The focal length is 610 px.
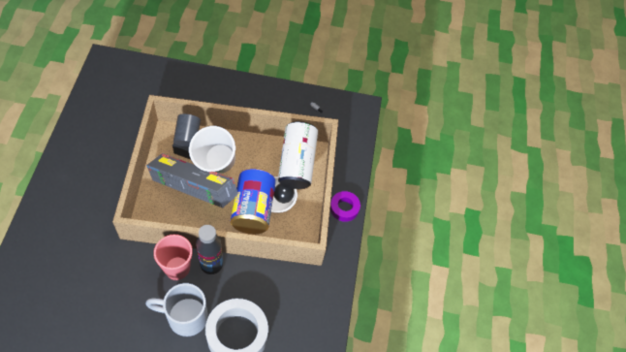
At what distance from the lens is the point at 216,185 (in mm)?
1124

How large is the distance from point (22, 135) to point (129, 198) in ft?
3.393

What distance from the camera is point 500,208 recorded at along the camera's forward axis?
2023 millimetres

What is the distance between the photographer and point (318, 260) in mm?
1178

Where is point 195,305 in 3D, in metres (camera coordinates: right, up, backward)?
(-0.221, -0.243, -1.129)

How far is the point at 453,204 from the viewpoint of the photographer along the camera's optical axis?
2013mm

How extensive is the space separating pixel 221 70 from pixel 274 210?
1.287ft

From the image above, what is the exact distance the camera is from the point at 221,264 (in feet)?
3.798

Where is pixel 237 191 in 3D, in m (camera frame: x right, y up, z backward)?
(-0.144, -0.030, -1.165)

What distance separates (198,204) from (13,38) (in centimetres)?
140.3

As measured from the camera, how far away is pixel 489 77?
2305mm

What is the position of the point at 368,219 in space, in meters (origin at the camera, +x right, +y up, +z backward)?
(0.177, -0.140, -1.955)

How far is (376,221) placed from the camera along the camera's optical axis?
1.954 meters

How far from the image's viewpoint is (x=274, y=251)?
116.4 cm

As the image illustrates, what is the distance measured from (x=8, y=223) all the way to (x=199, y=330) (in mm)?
1042

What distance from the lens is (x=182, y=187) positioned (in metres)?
1.183

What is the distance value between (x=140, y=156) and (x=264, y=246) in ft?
1.038
